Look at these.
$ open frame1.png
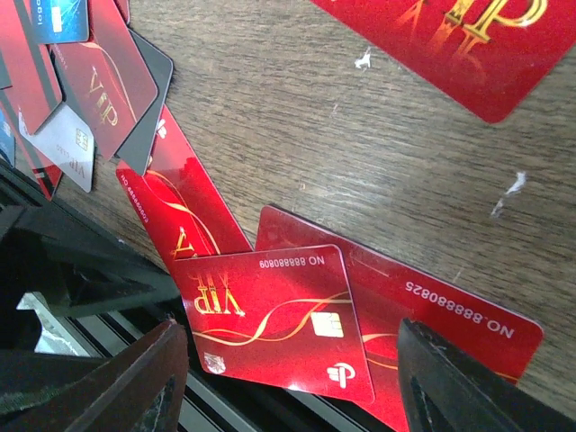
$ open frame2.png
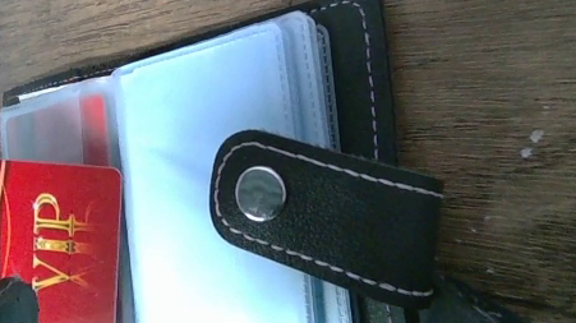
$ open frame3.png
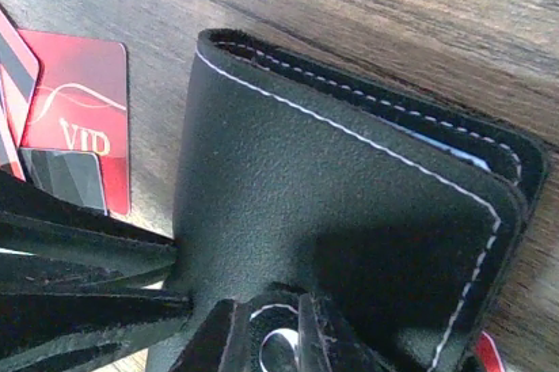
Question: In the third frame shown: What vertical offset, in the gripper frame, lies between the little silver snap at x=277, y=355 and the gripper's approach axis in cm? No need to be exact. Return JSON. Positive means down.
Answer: {"down_cm": 1}

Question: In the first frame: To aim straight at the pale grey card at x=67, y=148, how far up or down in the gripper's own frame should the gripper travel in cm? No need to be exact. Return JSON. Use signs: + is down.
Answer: {"down_cm": -2}

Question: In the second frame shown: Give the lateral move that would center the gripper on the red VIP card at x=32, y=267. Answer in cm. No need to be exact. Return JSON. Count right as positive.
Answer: {"right_cm": -5}

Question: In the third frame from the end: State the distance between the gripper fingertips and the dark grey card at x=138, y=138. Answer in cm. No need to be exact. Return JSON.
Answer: {"answer_cm": 11}

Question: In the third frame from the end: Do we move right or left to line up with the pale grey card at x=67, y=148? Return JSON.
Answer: {"answer": "left"}

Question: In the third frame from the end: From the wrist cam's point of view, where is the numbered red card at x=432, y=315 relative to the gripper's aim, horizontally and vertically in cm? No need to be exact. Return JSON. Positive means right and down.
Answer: {"right_cm": 4, "down_cm": -1}

